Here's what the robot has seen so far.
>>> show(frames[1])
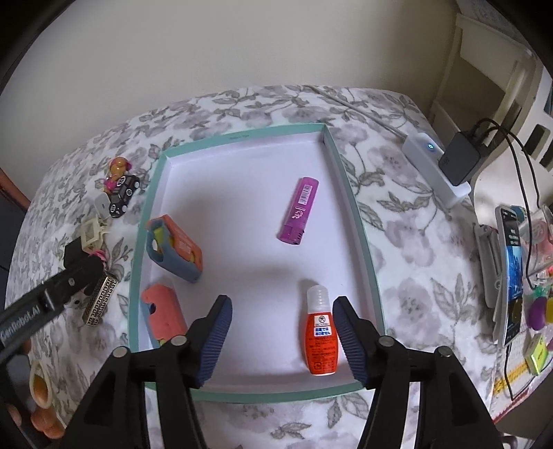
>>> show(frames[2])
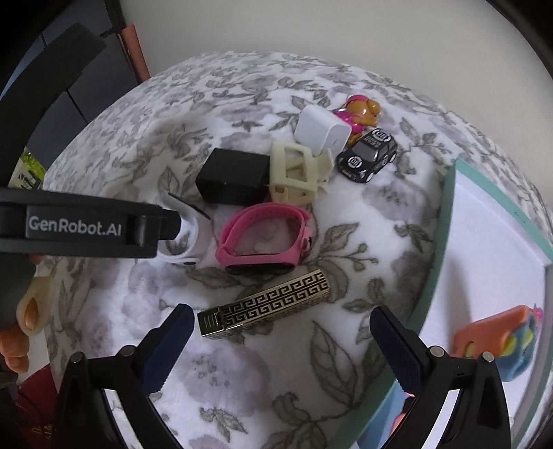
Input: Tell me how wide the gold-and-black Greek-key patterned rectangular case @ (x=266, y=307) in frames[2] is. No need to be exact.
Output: 17 millimeters
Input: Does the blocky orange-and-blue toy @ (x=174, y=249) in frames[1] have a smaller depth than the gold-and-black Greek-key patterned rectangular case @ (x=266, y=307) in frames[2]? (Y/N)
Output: N
